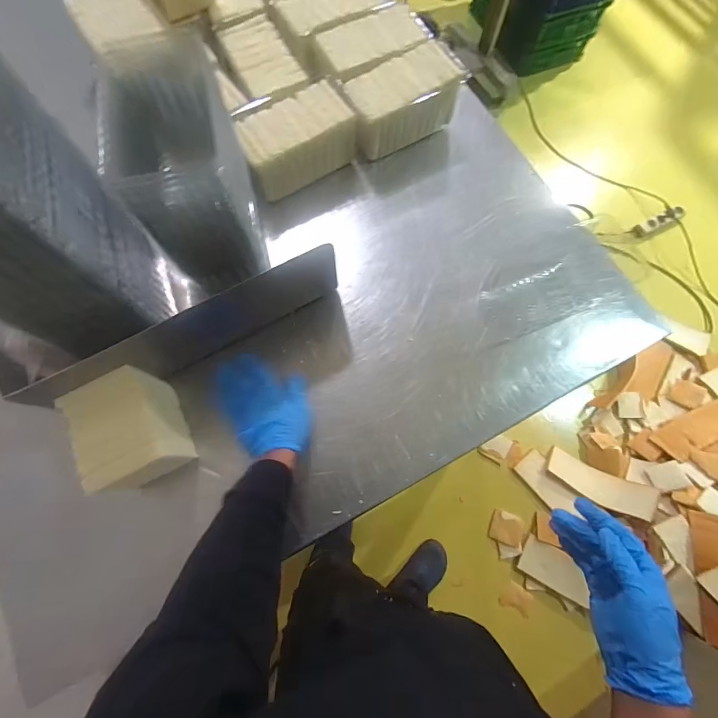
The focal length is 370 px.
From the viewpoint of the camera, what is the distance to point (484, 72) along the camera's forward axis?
1718mm

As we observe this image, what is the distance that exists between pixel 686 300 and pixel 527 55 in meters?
1.356

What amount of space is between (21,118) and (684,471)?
173.4cm

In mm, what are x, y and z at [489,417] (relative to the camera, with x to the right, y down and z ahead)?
(195, 88, 552)

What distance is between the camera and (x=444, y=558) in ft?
4.042

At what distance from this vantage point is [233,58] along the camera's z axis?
24.98 inches

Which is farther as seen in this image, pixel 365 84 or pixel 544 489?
pixel 544 489

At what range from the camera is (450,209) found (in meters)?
0.660

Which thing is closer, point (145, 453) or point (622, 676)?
point (622, 676)

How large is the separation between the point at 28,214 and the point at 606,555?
23.35 inches

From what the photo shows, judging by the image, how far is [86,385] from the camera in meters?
0.462

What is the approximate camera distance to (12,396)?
420 mm

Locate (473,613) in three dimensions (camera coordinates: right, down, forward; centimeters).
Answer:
(37.0, 81.8, 119.1)

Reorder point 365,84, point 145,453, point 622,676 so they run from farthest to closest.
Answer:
point 365,84
point 145,453
point 622,676

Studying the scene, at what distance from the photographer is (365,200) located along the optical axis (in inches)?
26.38

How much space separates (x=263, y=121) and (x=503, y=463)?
49.12 inches

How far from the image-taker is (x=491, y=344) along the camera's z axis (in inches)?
23.10

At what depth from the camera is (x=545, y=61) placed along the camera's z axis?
5.957 feet

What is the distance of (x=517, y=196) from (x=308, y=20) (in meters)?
0.487

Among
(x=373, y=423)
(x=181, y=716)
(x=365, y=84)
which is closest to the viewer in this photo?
(x=181, y=716)

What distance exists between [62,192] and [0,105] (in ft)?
0.235

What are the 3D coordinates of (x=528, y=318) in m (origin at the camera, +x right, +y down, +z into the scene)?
(0.274, -0.066, 0.597)

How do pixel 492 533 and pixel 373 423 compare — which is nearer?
pixel 373 423
